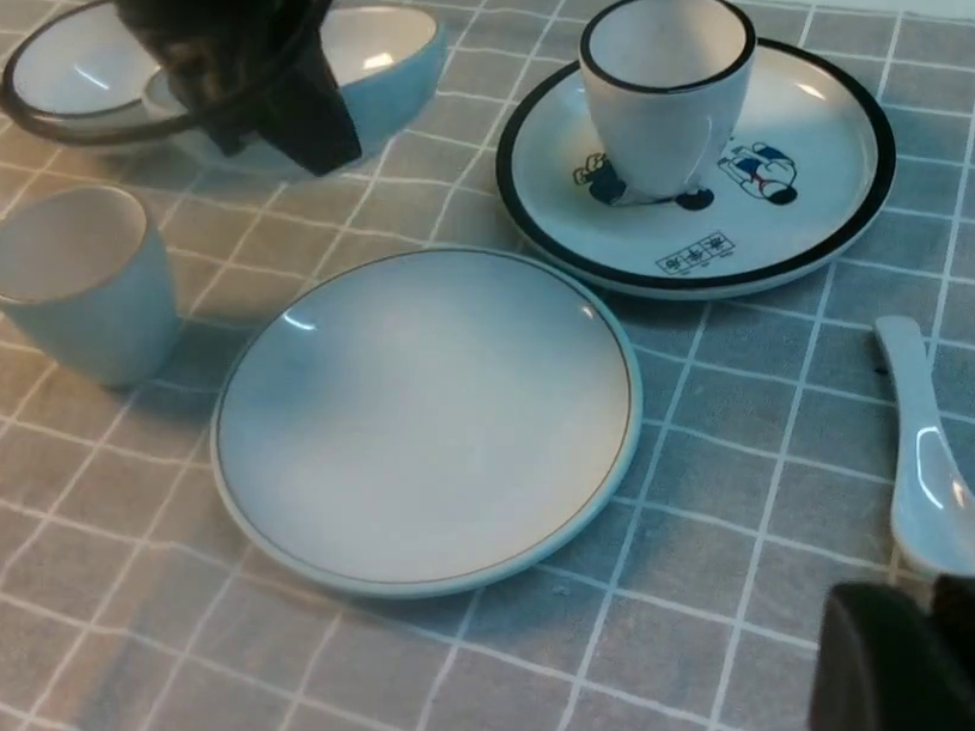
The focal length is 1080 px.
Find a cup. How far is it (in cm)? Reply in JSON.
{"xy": [72, 259], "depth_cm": 48.1}
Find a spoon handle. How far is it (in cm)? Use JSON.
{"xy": [896, 330], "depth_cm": 47.1}
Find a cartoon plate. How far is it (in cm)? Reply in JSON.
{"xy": [726, 241], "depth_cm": 51.6}
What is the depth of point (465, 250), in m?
0.509
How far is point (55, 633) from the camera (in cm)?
42.9
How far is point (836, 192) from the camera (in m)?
0.524
